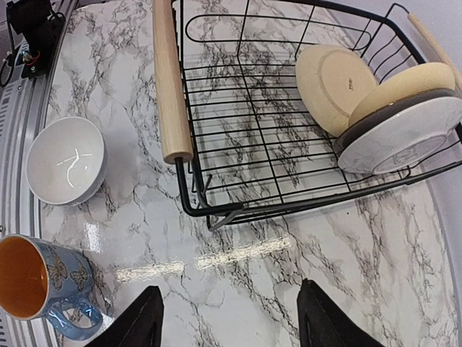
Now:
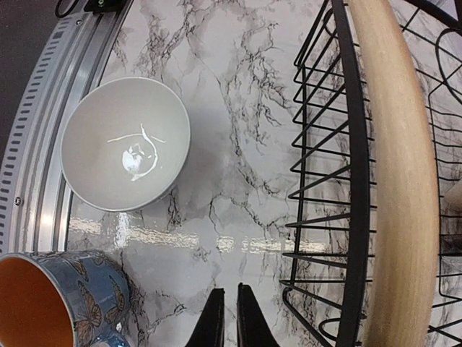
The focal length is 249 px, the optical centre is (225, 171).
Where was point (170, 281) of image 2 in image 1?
[117, 254]
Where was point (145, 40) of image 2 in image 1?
[70, 91]
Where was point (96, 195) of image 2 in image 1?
[54, 199]
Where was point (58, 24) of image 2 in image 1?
[4, 92]
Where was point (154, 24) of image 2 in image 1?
[75, 77]
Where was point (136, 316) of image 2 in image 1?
[100, 289]
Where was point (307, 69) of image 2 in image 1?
[188, 81]
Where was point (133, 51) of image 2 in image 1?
[63, 101]
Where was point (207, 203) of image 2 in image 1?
[131, 192]
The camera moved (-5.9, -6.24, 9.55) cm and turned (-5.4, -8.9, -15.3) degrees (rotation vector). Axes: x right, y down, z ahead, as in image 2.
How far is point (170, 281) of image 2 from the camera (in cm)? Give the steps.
Same point in image 1: (117, 254)
Lens distortion: too large to triangulate
Depth ≈ 22.3 cm
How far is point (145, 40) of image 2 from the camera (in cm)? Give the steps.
Same point in image 1: (70, 91)
Lens distortion: too large to triangulate
Depth ≈ 29.2 cm
